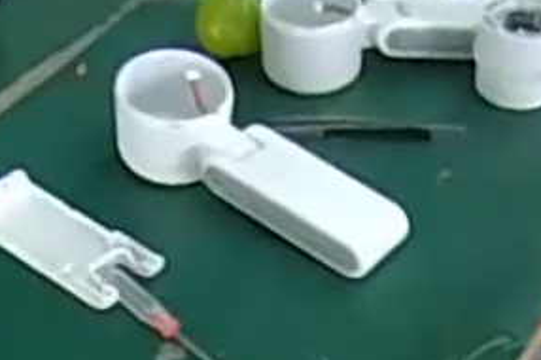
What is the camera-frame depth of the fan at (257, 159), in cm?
59.5
